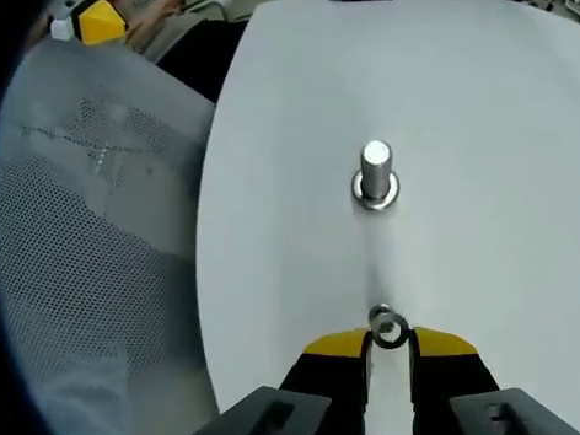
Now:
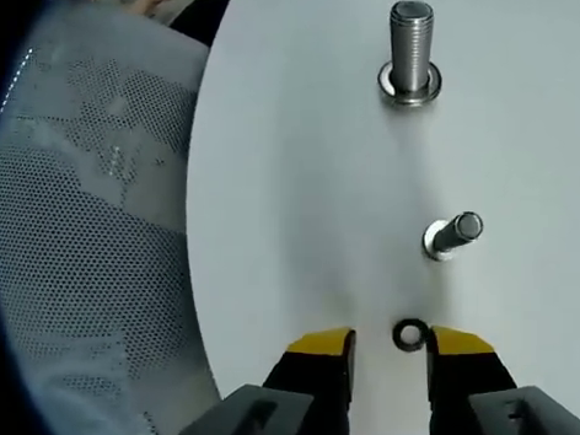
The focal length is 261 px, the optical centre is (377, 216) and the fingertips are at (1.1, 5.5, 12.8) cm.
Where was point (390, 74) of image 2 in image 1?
[360, 182]
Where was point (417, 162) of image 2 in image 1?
[375, 255]
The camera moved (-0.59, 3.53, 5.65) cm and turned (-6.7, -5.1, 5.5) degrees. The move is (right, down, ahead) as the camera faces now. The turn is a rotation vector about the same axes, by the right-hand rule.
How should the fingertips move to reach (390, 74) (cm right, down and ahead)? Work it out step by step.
Same point in image 1: (360, 182)
Lens distortion: too large to triangulate
Estimated depth ≈ 13.8 cm
Right of the camera ≈ 0.8 cm
Down from the camera ≈ -8.4 cm
Offset = (right, down, depth) - fingertips = (0.8, -8.4, 13.8) - (1.1, 5.5, 12.8) = (-0.3, -13.9, 1.0) cm
Between the fingers? no
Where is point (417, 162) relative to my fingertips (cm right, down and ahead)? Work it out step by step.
Same point in image 1: (375, 255)
Lens distortion: small
Without the rotation = (375, 255) rotated by (6.7, 5.1, -5.5) degrees = (400, 223)
Shift in y = 223 - 162 = 61 px
Pixels from centre = 223 - 216 = 7 px
Depth = (focal length × move down - pixels from centre × move ahead) / shift = (261 × 3.53 - 7 × 5.65) / 61 = (921.33 - 39.55) / 61 = 881.78 / 61 = 14.5 cm
Right of the camera = (x - centre x) × depth / focal length = (417 - 377) × 14.5 / 261 = 2.2 cm
Down from the camera = (y - centre y) × depth / focal length = (162 - 216) × 14.5 / 261 = -3.0 cm
Offset = (right, down, depth) - fingertips = (2.2, -3.0, 14.5) - (1.1, 5.5, 12.8) = (1.1, -8.5, 1.7) cm
Between the fingers? no
